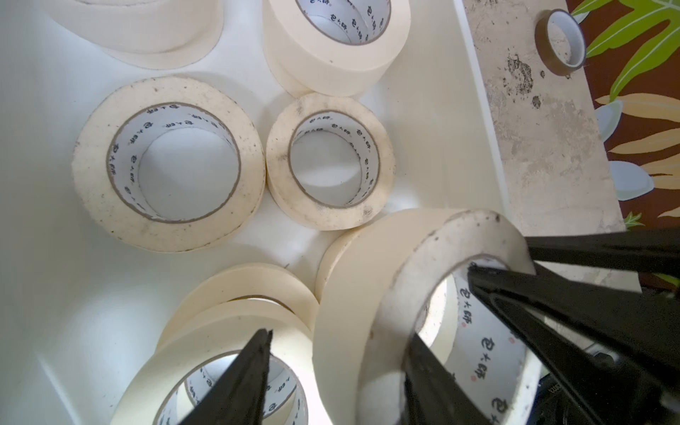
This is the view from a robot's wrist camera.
Estimate depth: the spot at pixel 327,162. In millimetres, please. Format: JSON
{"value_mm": 237}

Is the spot at pixel 122,407 nearer to the point the photo was taken from than the spot at pixel 299,74? Format: JSON
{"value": true}

For this image, determine the depth of the spot at pixel 264,124. In millimetres, please. Format: JSON
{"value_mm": 222}

How far away does the spot at pixel 318,249 sit from the point where this was shot, in millimetres? Format: JSON
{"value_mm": 225}

Could you estimate how far the spot at pixel 547,74 is from the camera, in millimetres? Format: JSON
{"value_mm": 365}

How far is the spot at pixel 562,90 from me, looking through this camera, in millimetres? Format: JSON
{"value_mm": 373}

Let me check the distance from the spot at pixel 547,74 to the spot at pixel 122,407. In millimetres, please. Format: JSON
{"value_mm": 570}

